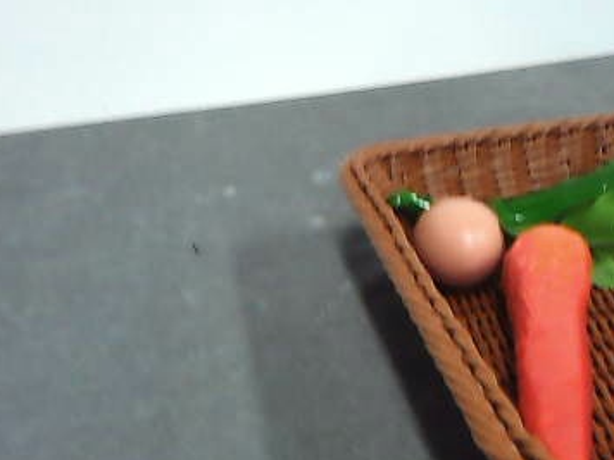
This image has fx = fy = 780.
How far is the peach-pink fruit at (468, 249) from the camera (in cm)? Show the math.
Actual size ≈ 4.4 cm
Edge pixels: (428, 209), (492, 273)
Apparent size = √((492 - 428)² + (273 - 209)²) = 91 px
Distance = focal length · actual size / apparent size = 780 · 4.4 / 91 = 37.7 cm
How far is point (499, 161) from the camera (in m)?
0.439
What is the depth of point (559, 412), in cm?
27.1
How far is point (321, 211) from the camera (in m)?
0.512
